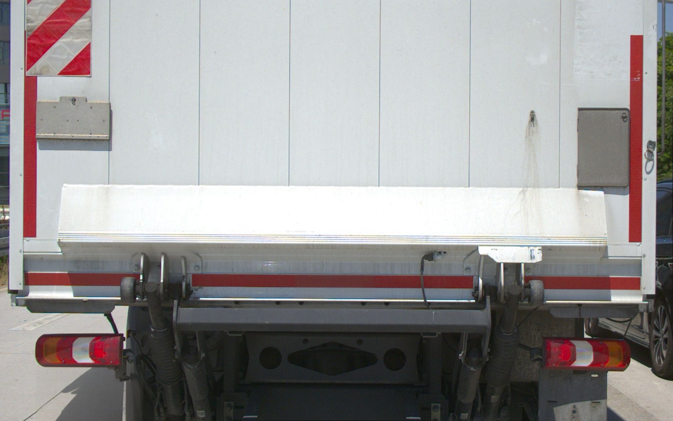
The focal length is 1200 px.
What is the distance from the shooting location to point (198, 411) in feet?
16.1

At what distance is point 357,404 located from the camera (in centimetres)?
525

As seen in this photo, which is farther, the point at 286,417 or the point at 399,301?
the point at 286,417

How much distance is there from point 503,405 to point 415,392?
1.18ft

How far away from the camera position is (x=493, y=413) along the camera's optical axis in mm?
5048

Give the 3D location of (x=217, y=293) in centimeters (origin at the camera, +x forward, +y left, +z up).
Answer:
(464, 45, -33)

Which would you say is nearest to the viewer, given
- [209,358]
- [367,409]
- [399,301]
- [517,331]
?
[399,301]

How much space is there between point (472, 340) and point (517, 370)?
111 centimetres

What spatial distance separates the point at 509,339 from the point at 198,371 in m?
2.04

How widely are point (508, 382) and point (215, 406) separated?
1499 millimetres

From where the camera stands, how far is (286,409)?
17.3ft

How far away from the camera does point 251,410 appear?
5.08 metres

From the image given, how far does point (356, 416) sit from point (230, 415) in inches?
23.0

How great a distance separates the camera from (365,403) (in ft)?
17.3

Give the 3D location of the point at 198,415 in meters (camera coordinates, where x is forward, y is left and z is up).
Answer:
(4.92, 0.55, -0.85)

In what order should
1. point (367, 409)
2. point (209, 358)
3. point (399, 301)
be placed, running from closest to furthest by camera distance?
1. point (399, 301)
2. point (367, 409)
3. point (209, 358)

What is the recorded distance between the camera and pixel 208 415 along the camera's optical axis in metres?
4.91

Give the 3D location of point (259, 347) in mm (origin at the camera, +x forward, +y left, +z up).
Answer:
(5095, 317, -594)

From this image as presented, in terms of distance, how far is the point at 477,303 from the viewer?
186 inches

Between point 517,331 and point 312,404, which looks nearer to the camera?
point 312,404

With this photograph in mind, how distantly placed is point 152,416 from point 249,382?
445mm

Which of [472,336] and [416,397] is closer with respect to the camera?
[416,397]

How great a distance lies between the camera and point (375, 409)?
515cm
